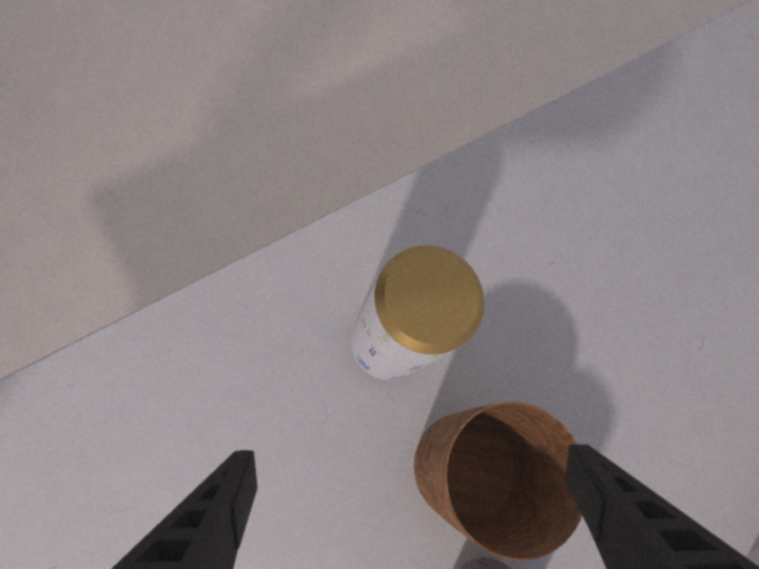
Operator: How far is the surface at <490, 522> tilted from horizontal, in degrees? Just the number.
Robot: 87
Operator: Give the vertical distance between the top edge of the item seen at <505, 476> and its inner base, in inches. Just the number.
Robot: 3
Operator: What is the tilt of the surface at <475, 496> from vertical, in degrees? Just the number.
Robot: 90
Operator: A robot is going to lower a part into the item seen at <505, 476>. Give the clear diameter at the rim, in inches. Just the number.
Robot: 3
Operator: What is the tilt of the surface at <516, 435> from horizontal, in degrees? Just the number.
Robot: 87
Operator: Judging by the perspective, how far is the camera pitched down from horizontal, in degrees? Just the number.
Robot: 72
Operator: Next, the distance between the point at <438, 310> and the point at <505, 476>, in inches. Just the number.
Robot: 7
